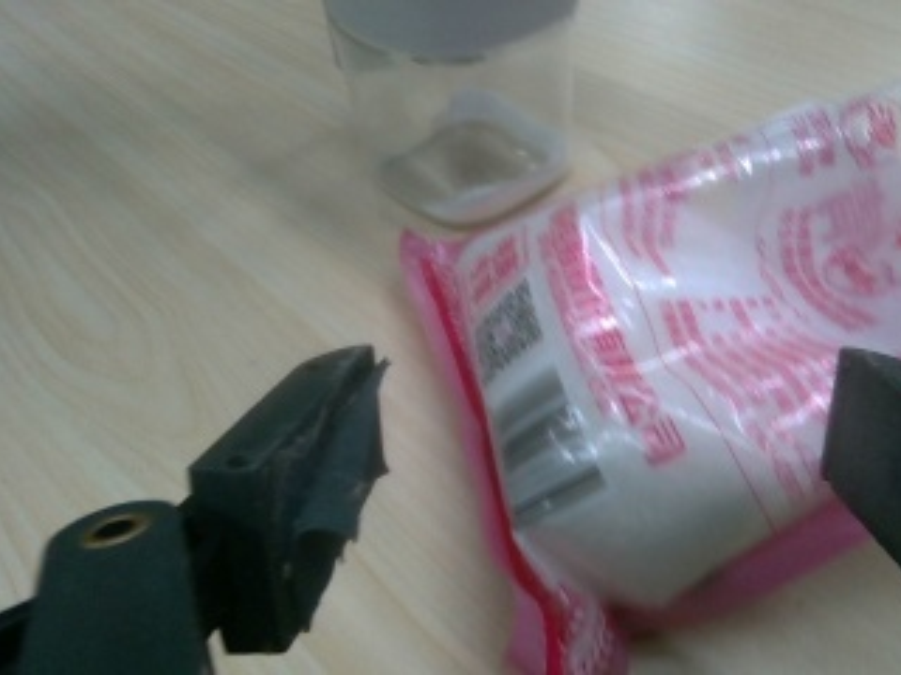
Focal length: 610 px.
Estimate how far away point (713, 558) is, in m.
0.122
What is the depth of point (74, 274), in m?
0.223
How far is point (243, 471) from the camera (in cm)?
6.3
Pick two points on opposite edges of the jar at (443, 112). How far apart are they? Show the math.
Physical span ≈ 8.1 cm
Edges: (350, 112), (567, 112)
Span in the image = 567 - 350 = 217 px
